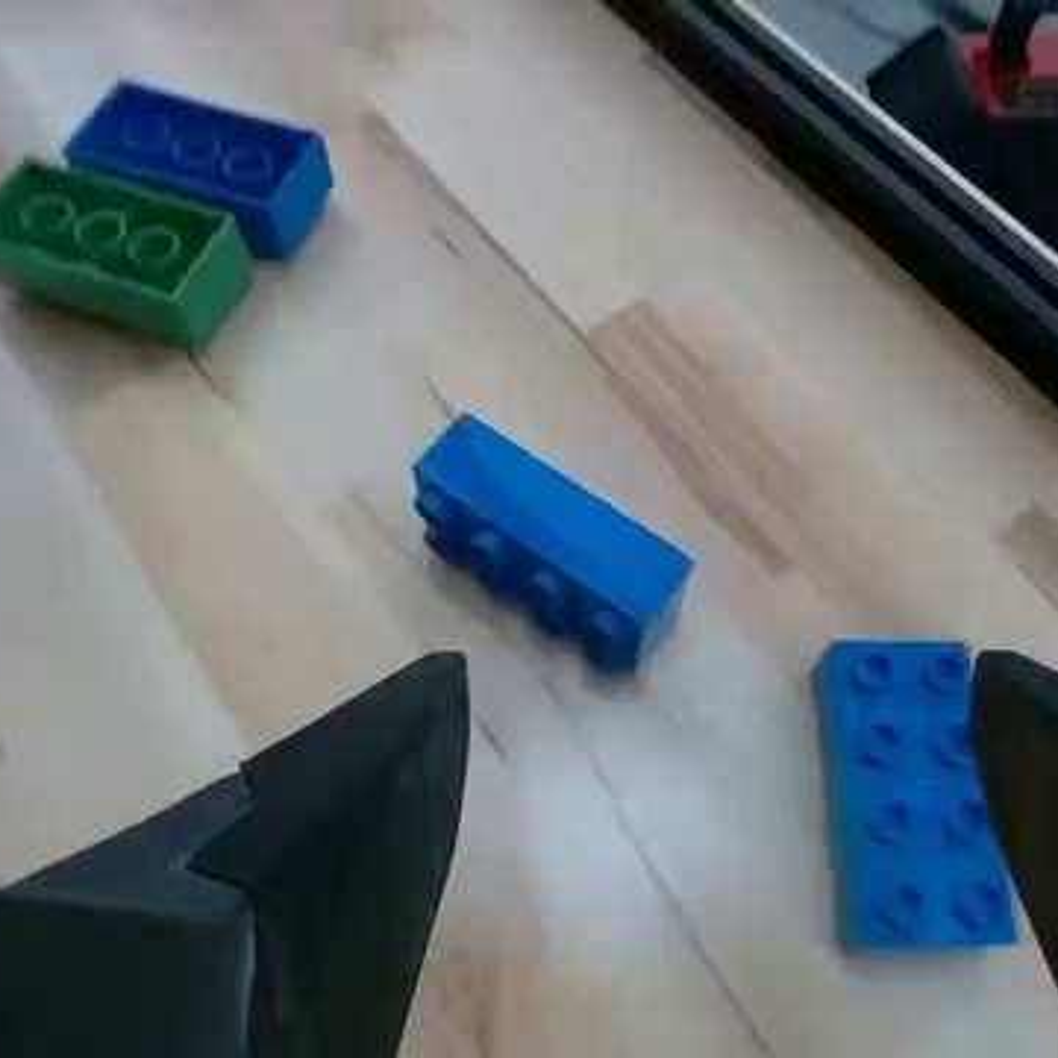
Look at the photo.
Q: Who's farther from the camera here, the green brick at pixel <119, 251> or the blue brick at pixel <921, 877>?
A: green brick
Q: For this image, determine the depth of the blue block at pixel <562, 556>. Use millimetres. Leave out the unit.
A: 206
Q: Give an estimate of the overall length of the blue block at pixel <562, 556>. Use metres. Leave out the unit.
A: 0.066
